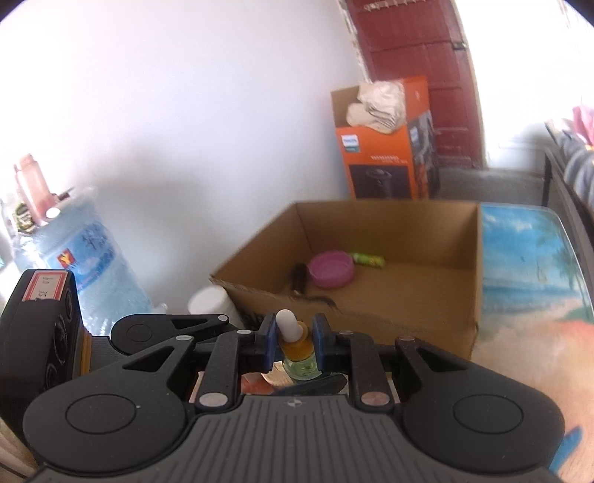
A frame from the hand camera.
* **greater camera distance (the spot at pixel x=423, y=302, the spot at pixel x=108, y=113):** The spot at pixel x=108, y=113
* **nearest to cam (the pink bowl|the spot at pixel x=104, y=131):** The pink bowl
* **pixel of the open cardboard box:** x=438, y=308
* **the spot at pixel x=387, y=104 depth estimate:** 115.3 centimetres
